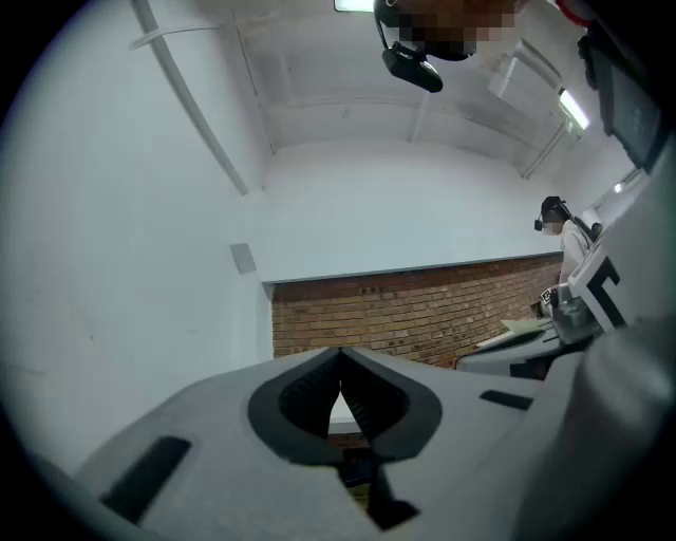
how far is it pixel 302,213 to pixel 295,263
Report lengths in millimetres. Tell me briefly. The segment joining pixel 302,213 and pixel 295,263 has a length of 449 millimetres.
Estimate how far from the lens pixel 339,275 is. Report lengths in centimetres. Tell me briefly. The depth of pixel 339,275 is 112.9 centimetres.
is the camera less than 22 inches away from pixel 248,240 nope
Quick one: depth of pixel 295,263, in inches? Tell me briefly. From where the picture was taken, pixel 295,263 is about 45.1 inches away.
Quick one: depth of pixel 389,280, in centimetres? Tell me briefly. The distance between the lens and pixel 389,280 is 124.6 centimetres.
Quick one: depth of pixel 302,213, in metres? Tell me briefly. Along the camera's viewing axis, pixel 302,213 is 1.286 metres out.
